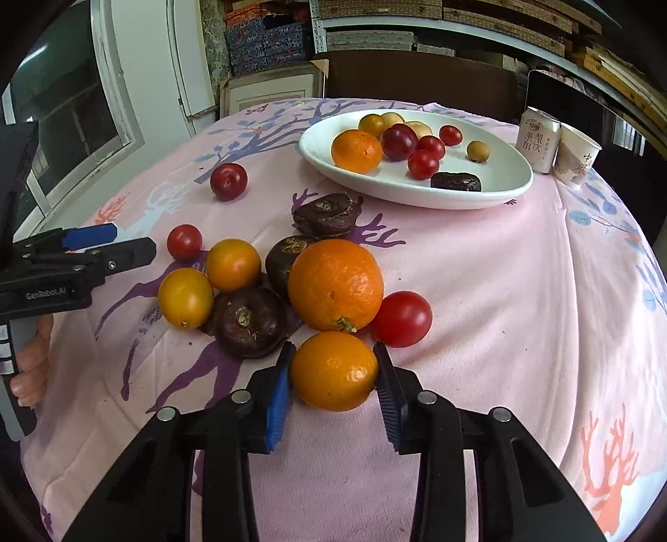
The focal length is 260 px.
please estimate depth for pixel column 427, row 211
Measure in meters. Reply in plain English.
The range from the camera to pixel column 427, row 211 is 0.197 meters.
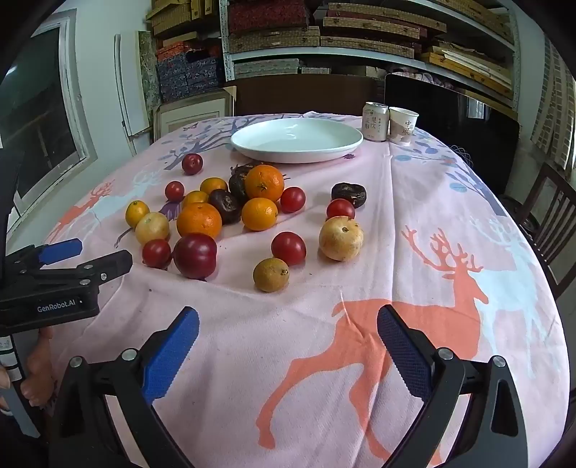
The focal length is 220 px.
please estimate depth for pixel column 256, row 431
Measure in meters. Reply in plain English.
The range from the camera to pixel column 256, row 431 is 0.098 meters.
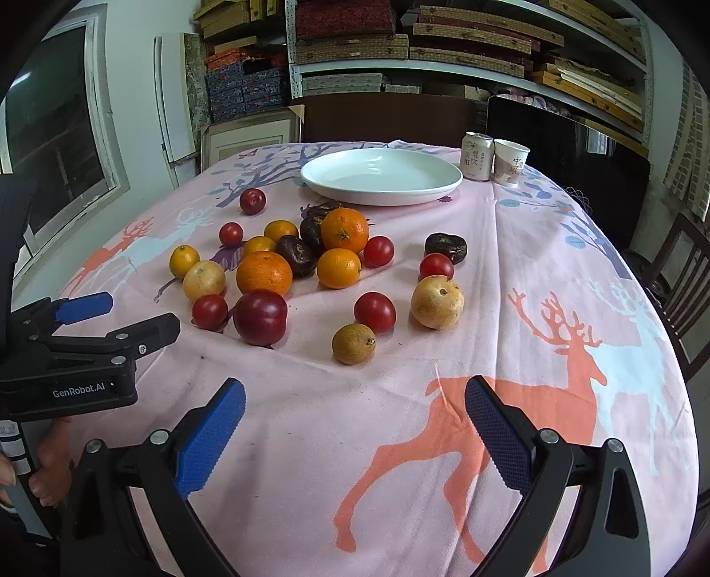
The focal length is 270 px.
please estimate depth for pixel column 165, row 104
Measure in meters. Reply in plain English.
The range from the camera to pixel column 165, row 104 is 0.884 meters.
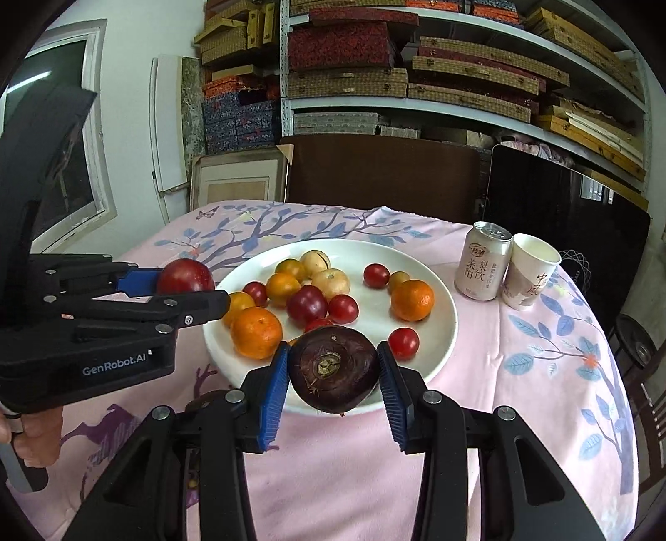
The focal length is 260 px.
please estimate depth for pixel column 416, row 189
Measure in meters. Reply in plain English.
The range from the camera to pixel column 416, row 189 is 0.964 meters.
